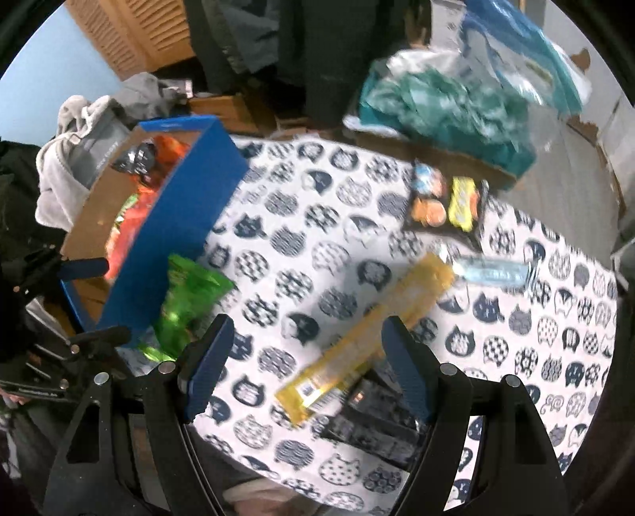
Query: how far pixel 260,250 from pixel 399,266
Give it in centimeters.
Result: 16.1 cm
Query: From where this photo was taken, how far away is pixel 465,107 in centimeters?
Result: 26.9 cm
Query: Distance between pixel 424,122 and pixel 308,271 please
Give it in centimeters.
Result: 26.4 cm
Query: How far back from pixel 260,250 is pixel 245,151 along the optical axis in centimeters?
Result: 6.9 cm
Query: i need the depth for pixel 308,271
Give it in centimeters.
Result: 27.7 cm
